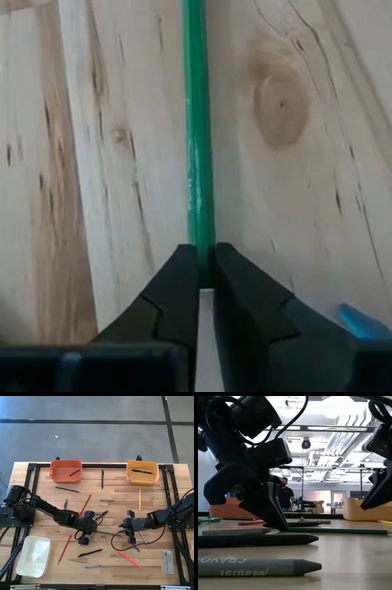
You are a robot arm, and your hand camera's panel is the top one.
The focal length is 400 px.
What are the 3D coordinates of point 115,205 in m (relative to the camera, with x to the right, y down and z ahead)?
(-0.024, 0.003, 0.120)

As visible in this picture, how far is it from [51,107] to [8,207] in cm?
3.5

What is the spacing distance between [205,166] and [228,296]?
0.048m

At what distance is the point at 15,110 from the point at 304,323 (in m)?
0.112

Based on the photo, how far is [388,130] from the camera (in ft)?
0.407

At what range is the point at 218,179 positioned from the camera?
12.1cm

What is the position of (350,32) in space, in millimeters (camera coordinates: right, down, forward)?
(50, -53, 134)

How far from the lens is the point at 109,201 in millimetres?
120

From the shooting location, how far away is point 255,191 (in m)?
0.120

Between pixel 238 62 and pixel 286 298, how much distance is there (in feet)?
0.277

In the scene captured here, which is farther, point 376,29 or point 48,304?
point 376,29

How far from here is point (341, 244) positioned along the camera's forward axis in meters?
0.115

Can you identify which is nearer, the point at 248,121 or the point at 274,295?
the point at 274,295

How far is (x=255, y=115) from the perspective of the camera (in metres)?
0.127

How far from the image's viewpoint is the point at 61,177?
0.404 feet

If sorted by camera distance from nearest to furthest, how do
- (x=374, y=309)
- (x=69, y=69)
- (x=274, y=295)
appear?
(x=274, y=295) < (x=374, y=309) < (x=69, y=69)

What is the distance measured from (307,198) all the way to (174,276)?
0.053m

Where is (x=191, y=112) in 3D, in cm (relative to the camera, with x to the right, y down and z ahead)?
(-0.2, -2.5, 12.3)

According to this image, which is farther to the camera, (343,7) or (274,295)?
(343,7)

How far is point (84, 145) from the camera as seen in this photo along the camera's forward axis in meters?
0.126

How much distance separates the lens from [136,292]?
11.3 centimetres

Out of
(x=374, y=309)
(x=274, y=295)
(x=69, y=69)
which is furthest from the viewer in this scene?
(x=69, y=69)

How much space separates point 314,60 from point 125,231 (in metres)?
0.081
